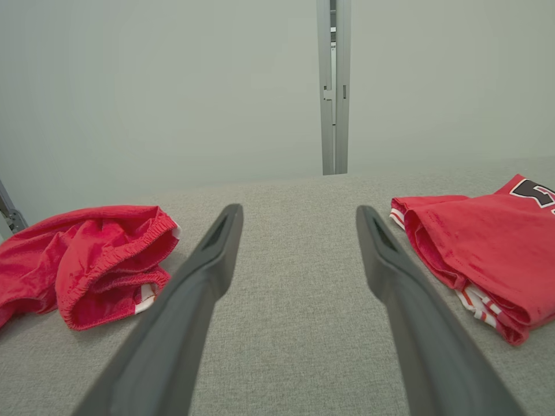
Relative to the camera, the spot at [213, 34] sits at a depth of 693 mm.
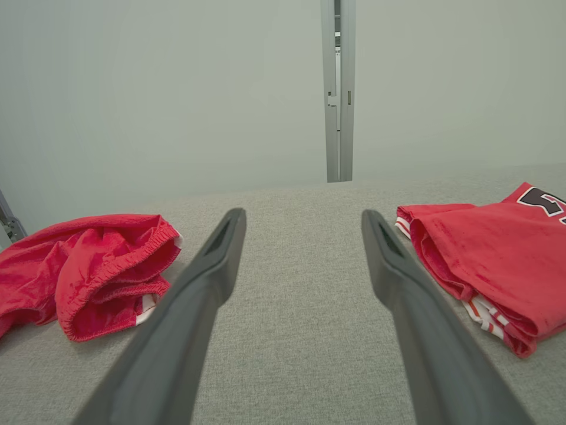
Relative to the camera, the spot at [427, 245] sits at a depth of 307 mm.
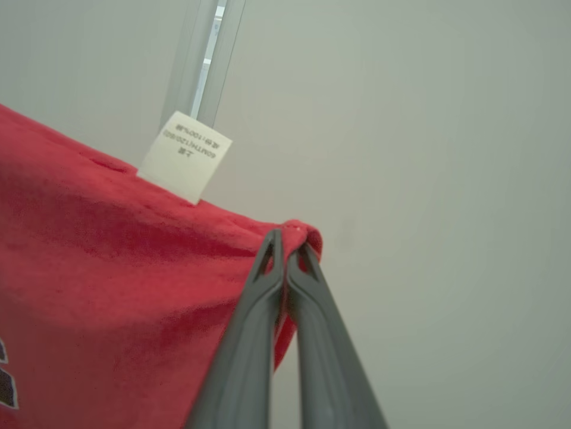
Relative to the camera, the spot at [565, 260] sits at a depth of 405 mm.
